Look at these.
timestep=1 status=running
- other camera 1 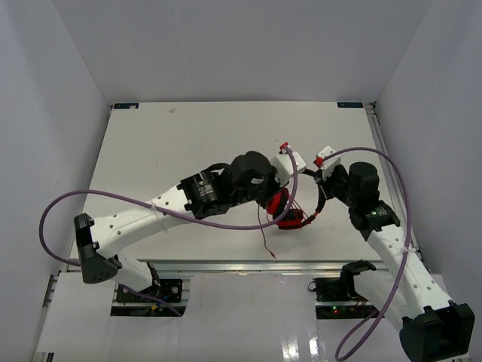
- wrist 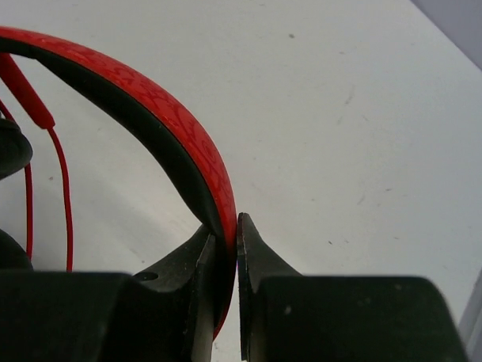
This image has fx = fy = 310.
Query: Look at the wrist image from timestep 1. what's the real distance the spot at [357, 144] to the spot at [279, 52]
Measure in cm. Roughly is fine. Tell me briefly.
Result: Approximately 15 cm.
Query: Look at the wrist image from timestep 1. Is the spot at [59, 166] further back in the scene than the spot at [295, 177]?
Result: no
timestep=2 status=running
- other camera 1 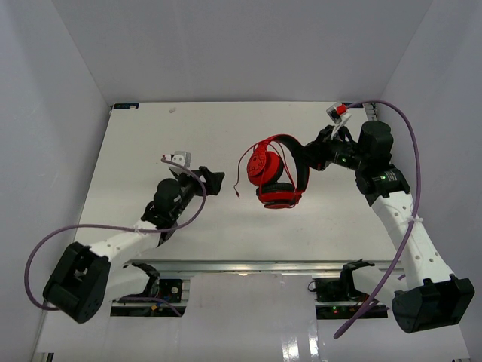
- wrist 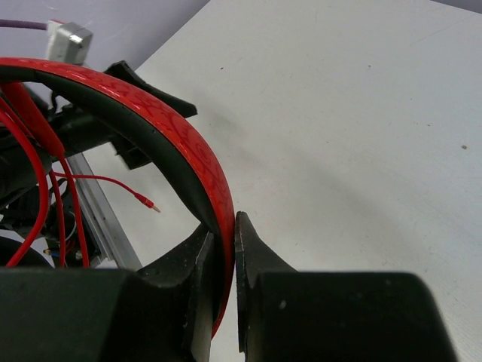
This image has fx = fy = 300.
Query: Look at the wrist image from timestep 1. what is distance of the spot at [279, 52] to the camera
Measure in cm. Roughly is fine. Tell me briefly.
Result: 40 cm from the camera.
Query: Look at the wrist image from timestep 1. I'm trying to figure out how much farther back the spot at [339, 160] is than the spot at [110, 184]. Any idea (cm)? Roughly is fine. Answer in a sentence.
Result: It's 7 cm farther away.
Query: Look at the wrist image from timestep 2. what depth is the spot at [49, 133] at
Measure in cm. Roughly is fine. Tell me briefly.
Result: Somewhere near 15 cm.
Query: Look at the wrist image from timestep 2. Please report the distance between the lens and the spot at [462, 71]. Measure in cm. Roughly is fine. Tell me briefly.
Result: About 45 cm from the camera.
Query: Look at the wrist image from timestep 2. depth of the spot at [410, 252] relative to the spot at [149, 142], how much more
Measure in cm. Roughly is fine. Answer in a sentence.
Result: The spot at [410, 252] is farther by 27 cm.
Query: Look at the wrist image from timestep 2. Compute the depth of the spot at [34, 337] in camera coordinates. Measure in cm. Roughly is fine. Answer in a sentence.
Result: I'd estimate 3 cm.
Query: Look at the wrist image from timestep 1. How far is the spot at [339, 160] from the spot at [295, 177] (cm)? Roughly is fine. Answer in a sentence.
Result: It's about 7 cm.
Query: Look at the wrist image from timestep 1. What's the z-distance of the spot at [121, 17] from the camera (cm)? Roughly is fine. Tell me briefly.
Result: 35 cm from the camera.
